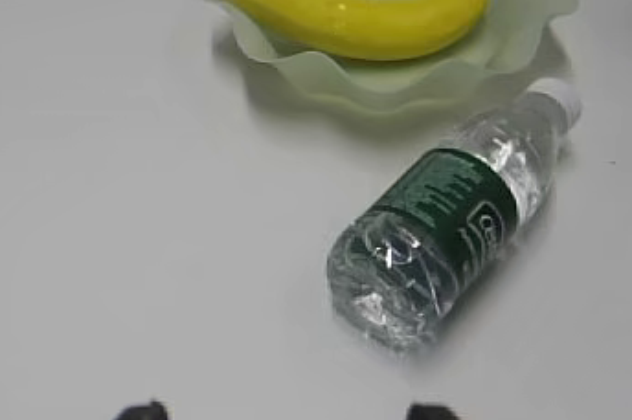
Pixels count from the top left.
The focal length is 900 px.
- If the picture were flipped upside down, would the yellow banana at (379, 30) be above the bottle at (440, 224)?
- No
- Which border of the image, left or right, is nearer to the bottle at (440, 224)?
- Right
